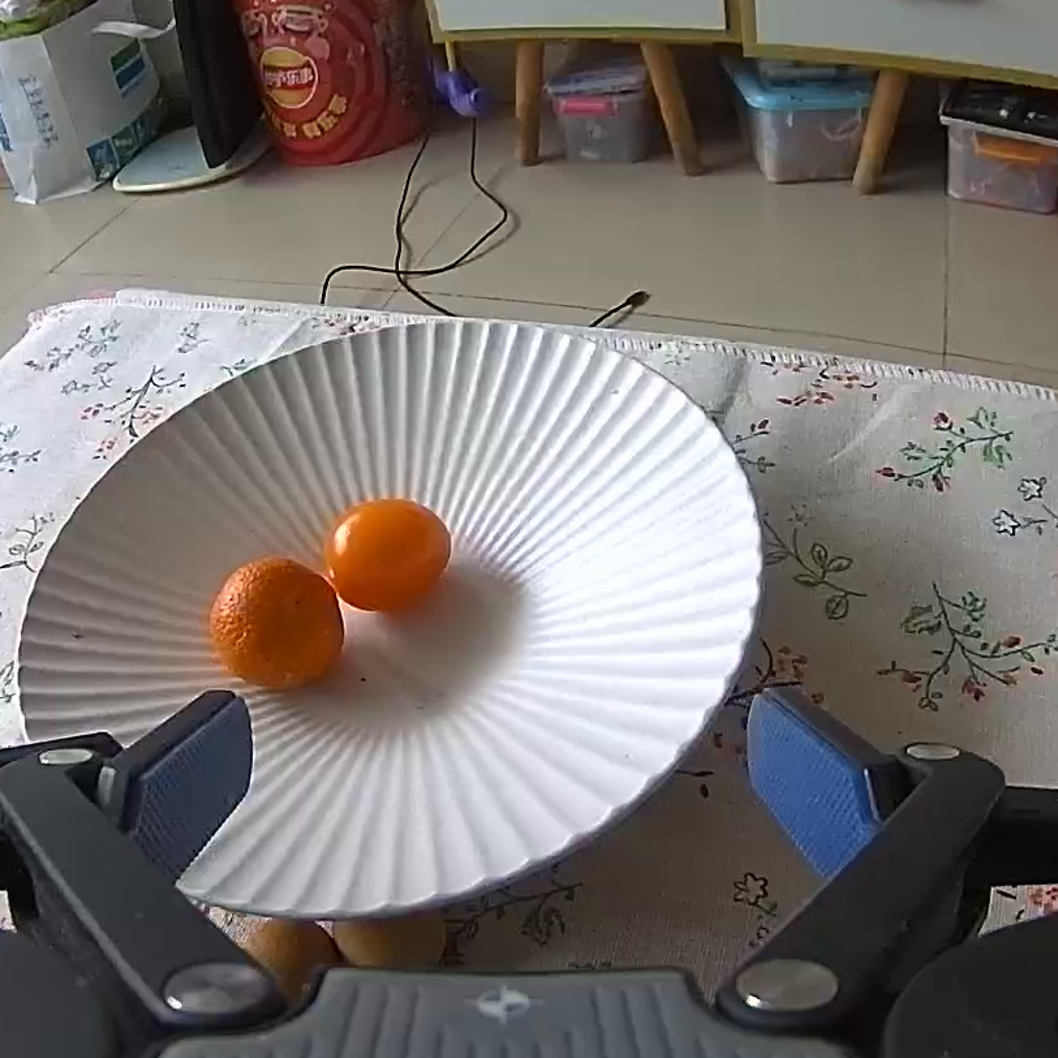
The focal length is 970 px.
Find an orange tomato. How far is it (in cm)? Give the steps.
Pixel: (387, 549)
Opposite edges: (353, 606), (416, 505)
Size in pixels = sqrt((416 - 353)^2 + (606 - 505)^2) = 119 px
Actual size: about 3.5 cm
Depth = focal length * actual size / size in pixels = 970 * 3.5 / 119 = 28.5 cm
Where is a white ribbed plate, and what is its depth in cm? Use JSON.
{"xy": [489, 725], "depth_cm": 24.8}
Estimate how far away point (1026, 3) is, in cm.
82.5
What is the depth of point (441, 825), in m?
0.210
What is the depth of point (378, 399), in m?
0.327
